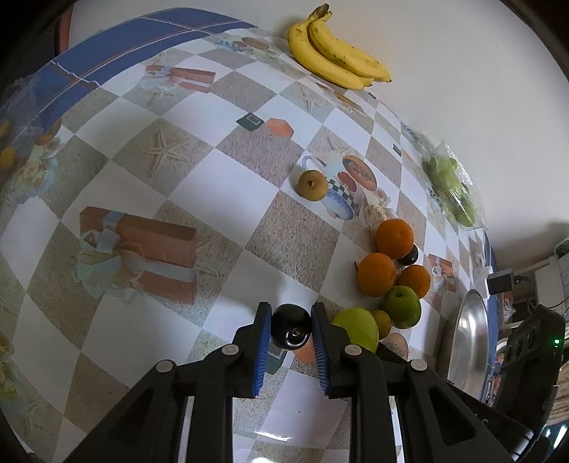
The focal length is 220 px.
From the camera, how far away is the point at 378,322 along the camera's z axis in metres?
0.161

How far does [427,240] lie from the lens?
0.263 meters

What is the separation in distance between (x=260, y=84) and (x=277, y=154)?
0.115 m

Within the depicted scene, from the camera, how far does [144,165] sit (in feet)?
0.427

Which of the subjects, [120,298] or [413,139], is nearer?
[120,298]

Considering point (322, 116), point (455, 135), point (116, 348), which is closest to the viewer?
point (116, 348)

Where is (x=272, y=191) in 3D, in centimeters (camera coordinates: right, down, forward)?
(-1.3, -4.8, 17.3)

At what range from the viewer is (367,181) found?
23.4cm

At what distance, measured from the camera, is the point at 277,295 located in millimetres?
151

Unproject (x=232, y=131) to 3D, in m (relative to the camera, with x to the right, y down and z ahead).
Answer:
(-0.050, -0.107, 0.172)

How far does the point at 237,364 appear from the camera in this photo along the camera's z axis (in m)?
0.071

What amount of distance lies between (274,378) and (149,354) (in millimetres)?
84

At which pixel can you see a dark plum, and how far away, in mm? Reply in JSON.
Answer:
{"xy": [291, 331], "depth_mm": 112}

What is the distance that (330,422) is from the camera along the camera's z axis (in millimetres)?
137

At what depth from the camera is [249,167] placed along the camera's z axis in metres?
0.169

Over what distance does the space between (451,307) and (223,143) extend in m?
0.368

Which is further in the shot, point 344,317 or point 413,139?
point 413,139

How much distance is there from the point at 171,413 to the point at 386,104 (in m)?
0.546
